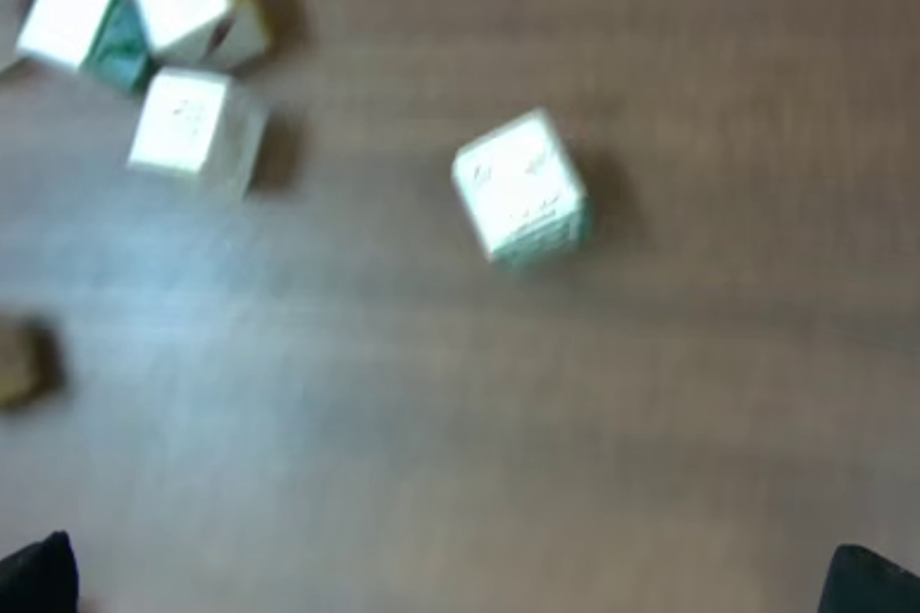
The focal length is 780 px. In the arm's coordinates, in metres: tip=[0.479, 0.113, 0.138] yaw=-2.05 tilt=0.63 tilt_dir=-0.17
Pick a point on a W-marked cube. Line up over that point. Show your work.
W-marked cube: at (203, 22)
Spot straight below the gripper: (556, 493)
Offset right in the image ≈ -0.111 m
Offset up in the image ≈ 0.152 m
Image right, in the arm's axes = (cos(yaw), sin(yaw)) = (cos(-2.05), sin(-2.05)) = (-0.461, -0.887)
Image up, in the arm's axes = (-sin(yaw), cos(yaw)) = (0.887, -0.461)
Move = offset right * image right + offset up * image up = -0.111 * (-0.461, -0.887) + 0.152 * (0.887, -0.461) = (0.186, 0.028) m
New position = tip + move = (0.479, 0.113) + (0.186, 0.028) = (0.665, 0.141) m
Length of the move = sqrt(0.186^2 + 0.028^2) = 0.188 m
Lined up before moving (within 0.02 m)? 0.188 >= 0.02, so no
